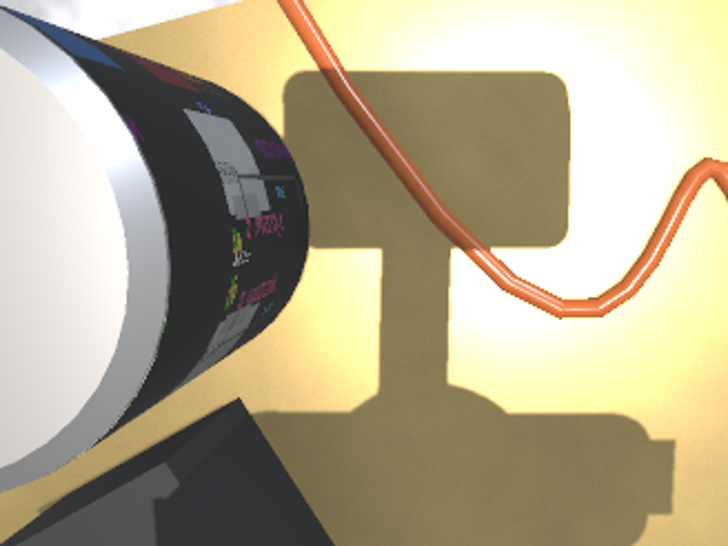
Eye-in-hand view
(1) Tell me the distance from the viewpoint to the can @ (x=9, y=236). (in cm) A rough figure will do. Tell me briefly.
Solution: Roughly 13 centimeters.
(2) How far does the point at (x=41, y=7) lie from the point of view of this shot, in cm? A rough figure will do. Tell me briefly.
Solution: About 24 centimeters.
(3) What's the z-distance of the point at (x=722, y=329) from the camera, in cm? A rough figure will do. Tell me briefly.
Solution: I'd estimate 22 centimeters.
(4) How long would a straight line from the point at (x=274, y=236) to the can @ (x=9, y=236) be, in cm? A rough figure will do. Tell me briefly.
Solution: Somewhere around 7 centimeters.
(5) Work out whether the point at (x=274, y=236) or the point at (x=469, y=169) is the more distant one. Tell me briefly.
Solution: I think the point at (x=469, y=169).
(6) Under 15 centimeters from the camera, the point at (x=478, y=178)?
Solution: no
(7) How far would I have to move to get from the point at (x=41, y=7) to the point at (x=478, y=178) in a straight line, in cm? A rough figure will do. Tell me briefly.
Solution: About 12 centimeters apart.
